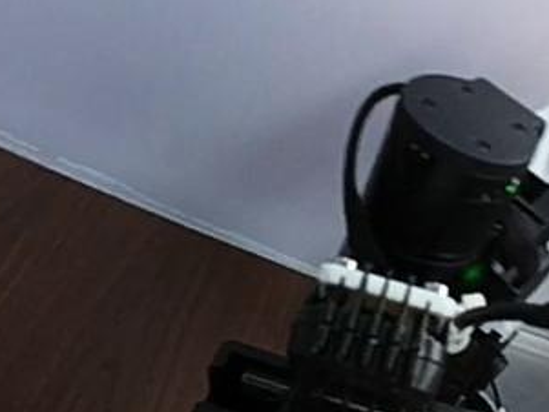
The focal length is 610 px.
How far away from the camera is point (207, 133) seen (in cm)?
76.1

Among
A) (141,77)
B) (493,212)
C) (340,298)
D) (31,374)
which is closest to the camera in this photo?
(340,298)

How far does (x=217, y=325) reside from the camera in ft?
2.130

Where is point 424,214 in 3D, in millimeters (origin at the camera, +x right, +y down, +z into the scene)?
(54, 3, 216)

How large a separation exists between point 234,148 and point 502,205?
0.571 m

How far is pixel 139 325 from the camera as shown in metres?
0.611

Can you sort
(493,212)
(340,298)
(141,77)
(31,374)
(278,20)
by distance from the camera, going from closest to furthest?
(340,298) < (493,212) < (31,374) < (278,20) < (141,77)

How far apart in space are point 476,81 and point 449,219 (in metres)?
0.067

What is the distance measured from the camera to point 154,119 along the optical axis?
2.508 feet

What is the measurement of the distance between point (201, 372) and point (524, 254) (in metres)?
0.393

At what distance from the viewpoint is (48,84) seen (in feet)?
2.520

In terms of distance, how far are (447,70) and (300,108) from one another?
180mm

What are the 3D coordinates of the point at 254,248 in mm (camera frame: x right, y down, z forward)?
(-25, 54, 781)

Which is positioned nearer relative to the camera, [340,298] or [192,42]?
[340,298]

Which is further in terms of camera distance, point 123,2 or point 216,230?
point 216,230

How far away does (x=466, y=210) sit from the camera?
0.211 metres

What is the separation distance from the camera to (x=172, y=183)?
0.805 meters

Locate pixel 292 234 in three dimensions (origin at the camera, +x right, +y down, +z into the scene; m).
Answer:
(0.024, 0.037, 0.813)

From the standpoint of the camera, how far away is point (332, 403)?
187mm

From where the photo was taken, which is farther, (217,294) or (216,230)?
(216,230)

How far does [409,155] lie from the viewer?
0.211m

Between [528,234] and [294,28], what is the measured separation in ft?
1.515

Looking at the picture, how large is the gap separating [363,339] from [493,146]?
102 mm
